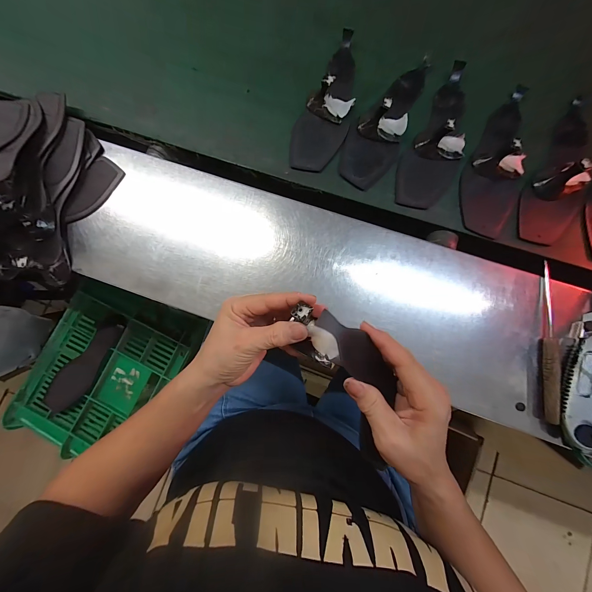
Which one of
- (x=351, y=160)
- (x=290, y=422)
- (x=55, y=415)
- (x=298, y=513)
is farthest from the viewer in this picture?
(x=55, y=415)

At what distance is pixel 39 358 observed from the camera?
600 millimetres

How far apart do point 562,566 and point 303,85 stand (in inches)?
73.05

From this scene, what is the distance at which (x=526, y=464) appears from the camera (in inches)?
41.71

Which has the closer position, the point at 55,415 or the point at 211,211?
the point at 211,211

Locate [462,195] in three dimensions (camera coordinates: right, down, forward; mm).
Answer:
(243, -146, 391)

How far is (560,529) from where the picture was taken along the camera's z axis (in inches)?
42.18

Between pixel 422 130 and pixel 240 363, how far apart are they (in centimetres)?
42.7

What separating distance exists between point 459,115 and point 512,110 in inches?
2.94

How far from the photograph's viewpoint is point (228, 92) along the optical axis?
438 mm

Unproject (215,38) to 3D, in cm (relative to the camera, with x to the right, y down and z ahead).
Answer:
(-13.5, -43.2, 44.9)

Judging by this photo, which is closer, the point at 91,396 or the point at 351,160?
the point at 351,160

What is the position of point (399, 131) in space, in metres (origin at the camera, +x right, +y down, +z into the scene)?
(0.154, -0.244, 0.397)

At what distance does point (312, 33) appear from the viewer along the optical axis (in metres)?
0.443

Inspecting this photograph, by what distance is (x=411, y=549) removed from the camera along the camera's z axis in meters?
0.202

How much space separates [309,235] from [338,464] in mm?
297

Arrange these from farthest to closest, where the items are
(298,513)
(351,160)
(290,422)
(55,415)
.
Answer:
1. (55,415)
2. (351,160)
3. (290,422)
4. (298,513)

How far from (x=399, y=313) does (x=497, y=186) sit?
239mm

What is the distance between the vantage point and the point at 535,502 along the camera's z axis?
1068 mm

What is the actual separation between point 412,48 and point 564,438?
599 mm

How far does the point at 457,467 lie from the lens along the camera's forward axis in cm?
86.1

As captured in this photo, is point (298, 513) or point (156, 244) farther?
point (156, 244)

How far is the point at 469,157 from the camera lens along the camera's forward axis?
398mm
